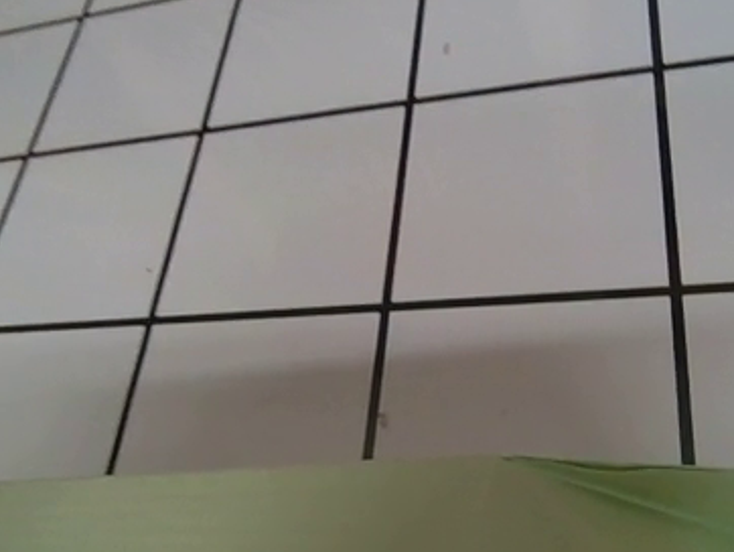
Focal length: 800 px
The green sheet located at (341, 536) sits 0.13 m from the camera.
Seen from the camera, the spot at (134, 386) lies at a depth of 0.31 m.
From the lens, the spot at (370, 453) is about 0.26 m away.
